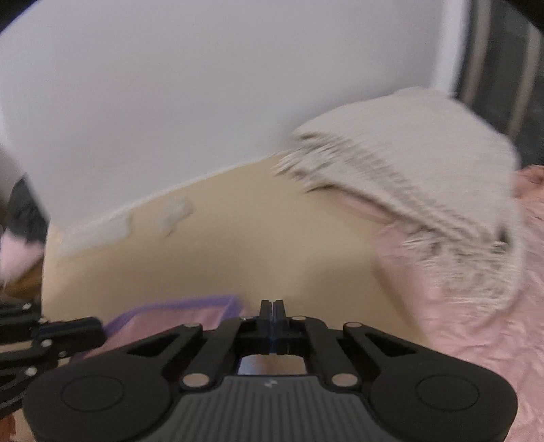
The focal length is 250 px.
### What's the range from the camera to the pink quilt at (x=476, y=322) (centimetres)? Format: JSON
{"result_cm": 16.3}

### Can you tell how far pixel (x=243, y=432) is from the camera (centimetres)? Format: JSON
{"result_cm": 4.0}

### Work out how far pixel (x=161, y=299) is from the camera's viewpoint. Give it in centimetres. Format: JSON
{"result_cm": 18.9}

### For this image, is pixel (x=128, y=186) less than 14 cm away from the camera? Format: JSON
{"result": false}

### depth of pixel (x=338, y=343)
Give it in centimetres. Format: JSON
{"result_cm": 7.6}

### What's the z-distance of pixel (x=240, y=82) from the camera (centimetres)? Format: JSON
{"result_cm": 28.5}

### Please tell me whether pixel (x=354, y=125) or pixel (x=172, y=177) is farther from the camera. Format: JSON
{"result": "pixel (x=172, y=177)"}

